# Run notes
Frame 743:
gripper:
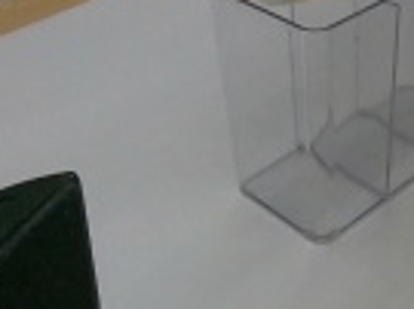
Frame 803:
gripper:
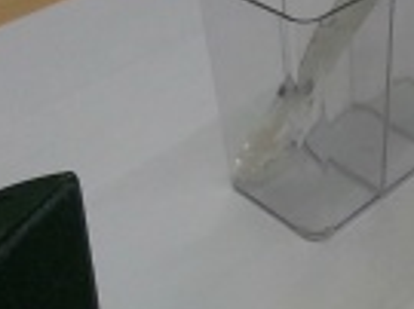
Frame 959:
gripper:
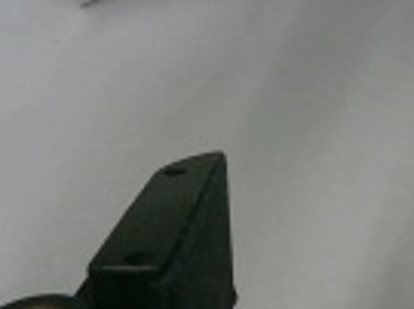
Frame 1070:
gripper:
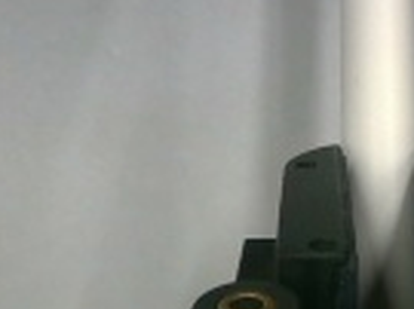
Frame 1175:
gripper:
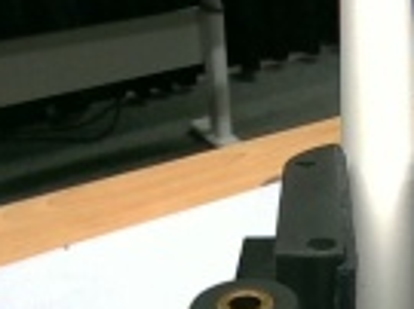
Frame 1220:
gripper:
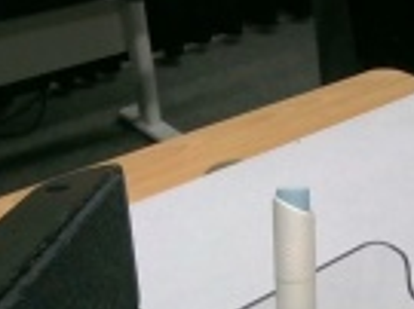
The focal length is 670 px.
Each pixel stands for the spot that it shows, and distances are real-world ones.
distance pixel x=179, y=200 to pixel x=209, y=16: 84.9 inches
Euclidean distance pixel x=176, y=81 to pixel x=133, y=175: 73.1 inches
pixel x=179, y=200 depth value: 17.8 inches
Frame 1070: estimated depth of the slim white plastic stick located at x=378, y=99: 4.4 inches
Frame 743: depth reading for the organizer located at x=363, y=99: 10.1 inches
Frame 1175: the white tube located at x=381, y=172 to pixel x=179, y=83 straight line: 87.6 inches
